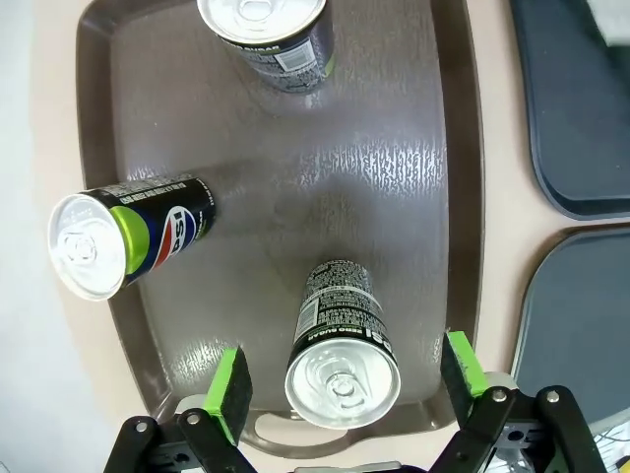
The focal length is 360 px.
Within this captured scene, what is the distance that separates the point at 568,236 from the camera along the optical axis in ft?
0.78

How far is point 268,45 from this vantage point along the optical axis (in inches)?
4.66

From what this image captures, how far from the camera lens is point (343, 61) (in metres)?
0.22

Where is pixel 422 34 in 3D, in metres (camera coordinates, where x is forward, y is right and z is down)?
(0.212, 0.075, -0.143)

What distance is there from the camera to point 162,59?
0.22 m

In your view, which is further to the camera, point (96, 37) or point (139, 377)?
point (139, 377)

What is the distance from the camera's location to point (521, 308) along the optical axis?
261 millimetres

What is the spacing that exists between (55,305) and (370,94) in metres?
0.35

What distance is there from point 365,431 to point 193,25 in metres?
0.35

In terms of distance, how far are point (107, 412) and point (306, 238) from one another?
30.8cm

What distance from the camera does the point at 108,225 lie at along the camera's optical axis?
0.450ft

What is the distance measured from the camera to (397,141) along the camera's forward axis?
23.3 cm

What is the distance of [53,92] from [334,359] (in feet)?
1.02

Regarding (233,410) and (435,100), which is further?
(435,100)

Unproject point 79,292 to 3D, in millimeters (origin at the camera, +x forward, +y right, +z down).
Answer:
(147, -115, 25)

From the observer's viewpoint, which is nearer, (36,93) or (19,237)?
(36,93)

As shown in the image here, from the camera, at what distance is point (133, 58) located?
8.82 inches
